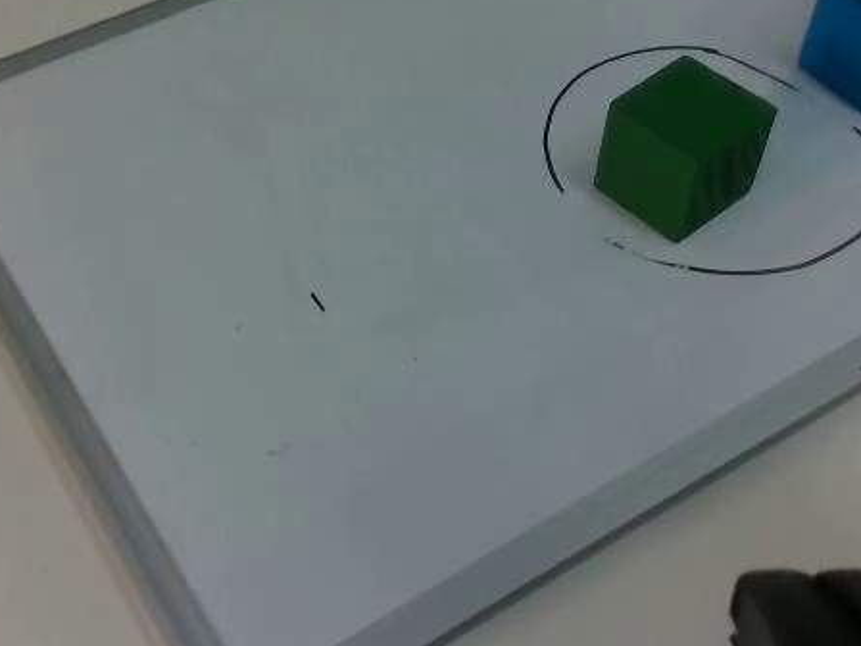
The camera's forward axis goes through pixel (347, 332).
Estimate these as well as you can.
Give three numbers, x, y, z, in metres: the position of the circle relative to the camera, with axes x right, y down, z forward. (0.211, -0.061, 0.529)
